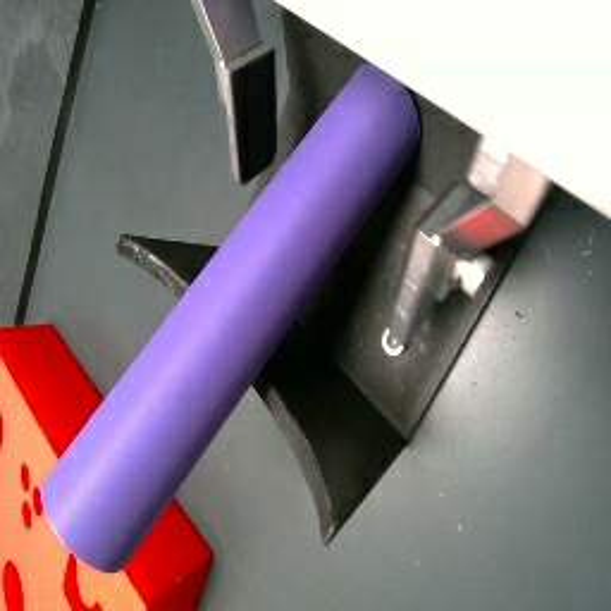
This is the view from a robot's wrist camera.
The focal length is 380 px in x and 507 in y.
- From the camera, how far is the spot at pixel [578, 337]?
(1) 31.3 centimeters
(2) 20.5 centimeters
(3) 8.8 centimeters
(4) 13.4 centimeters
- 4
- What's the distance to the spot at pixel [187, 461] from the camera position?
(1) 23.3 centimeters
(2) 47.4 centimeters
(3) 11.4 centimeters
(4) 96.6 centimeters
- 3
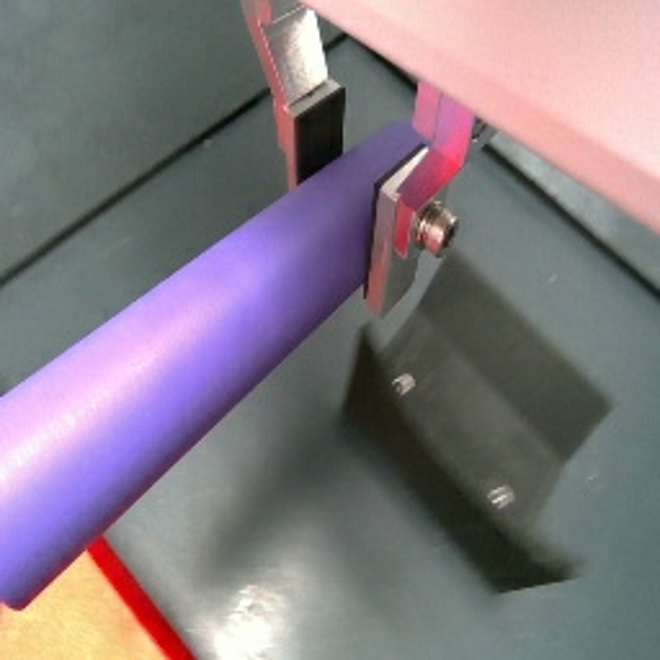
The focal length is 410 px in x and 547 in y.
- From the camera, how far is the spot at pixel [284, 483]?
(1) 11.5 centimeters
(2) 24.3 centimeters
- 2
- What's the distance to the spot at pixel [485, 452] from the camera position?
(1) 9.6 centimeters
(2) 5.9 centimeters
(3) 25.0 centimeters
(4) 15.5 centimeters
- 3
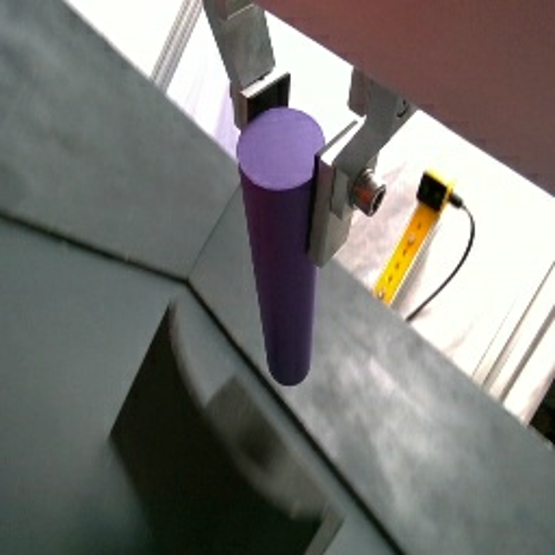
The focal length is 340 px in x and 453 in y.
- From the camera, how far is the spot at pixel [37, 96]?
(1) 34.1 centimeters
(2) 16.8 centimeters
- 1
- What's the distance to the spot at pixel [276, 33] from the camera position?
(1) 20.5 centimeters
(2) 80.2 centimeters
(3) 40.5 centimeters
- 2
